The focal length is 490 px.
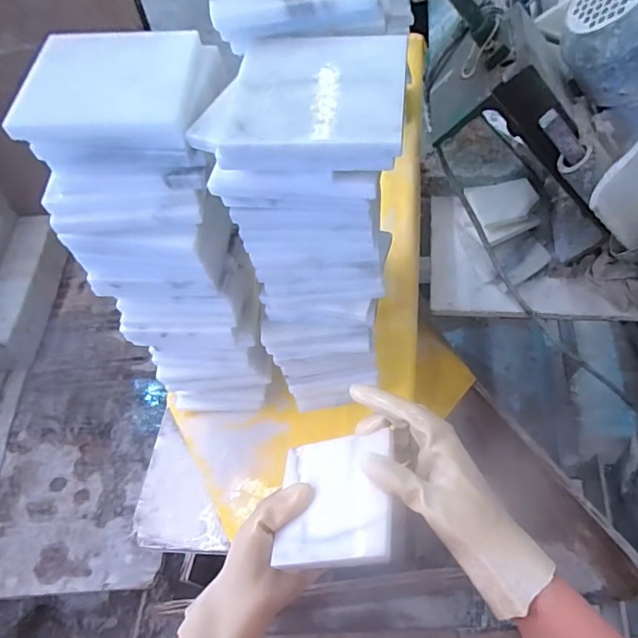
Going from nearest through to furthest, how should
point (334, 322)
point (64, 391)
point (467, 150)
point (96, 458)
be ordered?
point (334, 322)
point (467, 150)
point (96, 458)
point (64, 391)

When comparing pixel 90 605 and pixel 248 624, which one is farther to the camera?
pixel 90 605

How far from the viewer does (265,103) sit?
305 mm

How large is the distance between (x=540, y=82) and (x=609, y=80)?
0.237ft

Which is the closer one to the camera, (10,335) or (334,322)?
(334,322)

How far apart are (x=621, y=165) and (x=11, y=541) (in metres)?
1.338

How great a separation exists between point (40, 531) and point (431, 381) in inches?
37.72

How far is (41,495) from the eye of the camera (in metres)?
1.176

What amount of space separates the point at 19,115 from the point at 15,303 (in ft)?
3.991

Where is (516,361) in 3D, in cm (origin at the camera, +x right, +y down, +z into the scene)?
(63.6, 13.7, 147.1)

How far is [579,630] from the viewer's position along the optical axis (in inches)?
10.82

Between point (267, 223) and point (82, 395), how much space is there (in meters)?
1.144

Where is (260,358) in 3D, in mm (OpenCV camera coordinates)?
(-60, 47, 548)

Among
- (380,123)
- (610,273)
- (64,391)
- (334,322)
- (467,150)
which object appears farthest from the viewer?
(64,391)

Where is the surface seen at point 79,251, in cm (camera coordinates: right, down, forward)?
(-17.6, -4.6, 40.9)

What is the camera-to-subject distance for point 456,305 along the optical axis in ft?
2.479

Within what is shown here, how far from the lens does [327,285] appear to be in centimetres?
42.5

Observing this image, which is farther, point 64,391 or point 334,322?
point 64,391

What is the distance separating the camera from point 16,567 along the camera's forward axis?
1.079 metres

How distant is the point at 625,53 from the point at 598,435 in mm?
1091

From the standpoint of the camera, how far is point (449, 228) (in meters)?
0.848

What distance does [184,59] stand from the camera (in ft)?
1.206

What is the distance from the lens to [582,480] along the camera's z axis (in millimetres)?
1037
